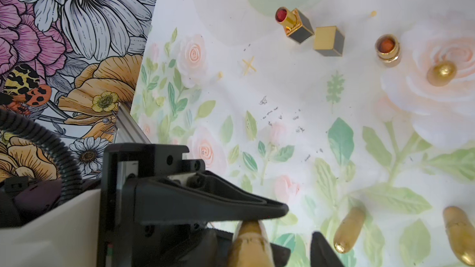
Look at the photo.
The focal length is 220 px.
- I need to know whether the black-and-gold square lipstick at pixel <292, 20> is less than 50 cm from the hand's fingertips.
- yep
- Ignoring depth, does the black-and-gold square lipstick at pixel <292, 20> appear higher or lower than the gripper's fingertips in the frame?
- higher
